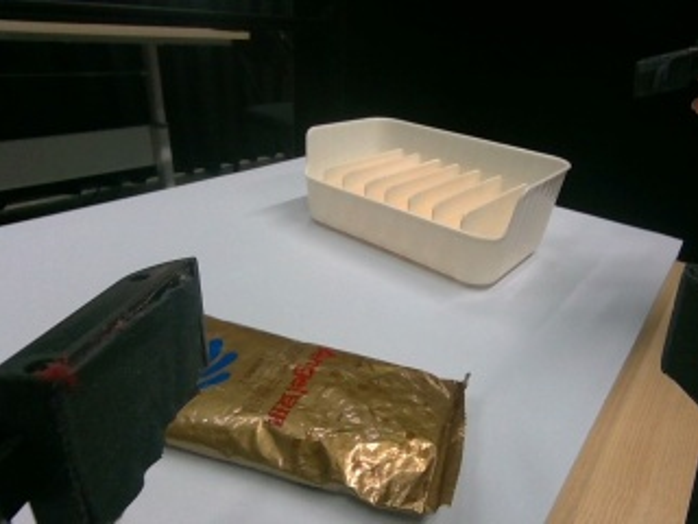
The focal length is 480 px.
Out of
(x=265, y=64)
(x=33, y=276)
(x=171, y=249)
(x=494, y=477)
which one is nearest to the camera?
(x=494, y=477)

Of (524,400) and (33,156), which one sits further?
(33,156)

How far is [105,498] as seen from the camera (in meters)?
0.064

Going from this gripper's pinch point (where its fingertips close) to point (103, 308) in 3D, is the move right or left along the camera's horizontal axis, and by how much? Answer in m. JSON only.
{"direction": "left", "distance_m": 0.054}

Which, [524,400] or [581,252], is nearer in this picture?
[524,400]

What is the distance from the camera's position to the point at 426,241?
399mm

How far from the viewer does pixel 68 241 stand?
0.440m

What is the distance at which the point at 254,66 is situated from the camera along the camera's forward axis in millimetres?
2400

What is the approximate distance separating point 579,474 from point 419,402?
0.333 feet

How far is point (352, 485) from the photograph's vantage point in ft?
0.683

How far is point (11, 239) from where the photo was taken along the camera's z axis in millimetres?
440

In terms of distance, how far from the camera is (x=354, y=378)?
257mm

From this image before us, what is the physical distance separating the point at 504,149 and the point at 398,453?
0.348m

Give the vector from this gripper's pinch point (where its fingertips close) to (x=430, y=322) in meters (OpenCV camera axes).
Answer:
(0.042, 0.037, 0.237)

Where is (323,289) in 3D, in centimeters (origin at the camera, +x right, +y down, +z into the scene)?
(-1.9, 2.2, 38.4)

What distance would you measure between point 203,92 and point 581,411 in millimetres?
2430

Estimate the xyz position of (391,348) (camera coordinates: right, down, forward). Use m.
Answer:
(0.030, 0.058, 0.320)

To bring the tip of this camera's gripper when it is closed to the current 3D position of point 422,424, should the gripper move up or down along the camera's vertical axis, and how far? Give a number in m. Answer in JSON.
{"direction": "down", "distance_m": 0.073}

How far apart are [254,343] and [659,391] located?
279 mm

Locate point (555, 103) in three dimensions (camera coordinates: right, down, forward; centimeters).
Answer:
(41.3, -31.6, 91.0)

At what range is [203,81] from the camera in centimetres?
234.2

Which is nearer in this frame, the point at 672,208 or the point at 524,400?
the point at 524,400

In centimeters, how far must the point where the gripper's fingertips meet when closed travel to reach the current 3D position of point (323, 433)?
13.7

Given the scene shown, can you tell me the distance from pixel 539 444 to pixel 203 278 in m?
0.277

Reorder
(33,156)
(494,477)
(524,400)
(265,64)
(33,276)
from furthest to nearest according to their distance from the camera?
(265,64) → (33,156) → (33,276) → (524,400) → (494,477)

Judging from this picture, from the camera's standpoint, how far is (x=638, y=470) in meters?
0.255

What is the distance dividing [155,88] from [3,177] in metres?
0.558
